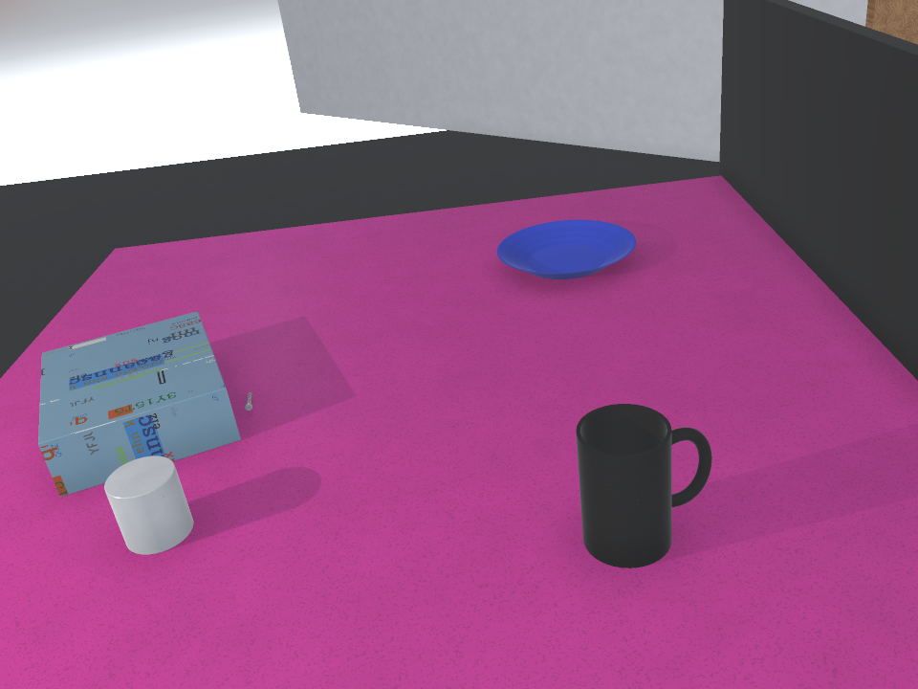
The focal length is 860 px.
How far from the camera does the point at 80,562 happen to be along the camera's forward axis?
2.376ft

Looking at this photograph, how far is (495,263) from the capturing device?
117.4 cm

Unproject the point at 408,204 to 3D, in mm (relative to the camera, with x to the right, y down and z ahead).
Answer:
(-239, -668, 4110)

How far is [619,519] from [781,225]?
2.152 ft

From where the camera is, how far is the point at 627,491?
0.61 meters

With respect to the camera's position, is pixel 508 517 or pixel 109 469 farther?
pixel 109 469

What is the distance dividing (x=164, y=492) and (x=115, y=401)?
17.0 cm

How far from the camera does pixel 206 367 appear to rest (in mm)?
872

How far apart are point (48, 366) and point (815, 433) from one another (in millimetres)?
771

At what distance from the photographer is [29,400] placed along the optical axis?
3.240 ft

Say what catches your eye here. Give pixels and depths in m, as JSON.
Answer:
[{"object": "cylinder", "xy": [149, 504], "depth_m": 0.701}, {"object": "plate", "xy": [566, 248], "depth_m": 1.181}]

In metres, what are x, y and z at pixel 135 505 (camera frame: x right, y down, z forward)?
(-0.262, 0.130, 0.697)

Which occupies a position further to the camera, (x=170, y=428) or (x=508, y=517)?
(x=170, y=428)

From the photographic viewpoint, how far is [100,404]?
832 millimetres

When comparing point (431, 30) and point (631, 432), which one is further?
point (431, 30)

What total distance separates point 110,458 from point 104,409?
0.157 feet

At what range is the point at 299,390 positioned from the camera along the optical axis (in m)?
0.93

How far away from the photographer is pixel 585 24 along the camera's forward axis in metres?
4.29
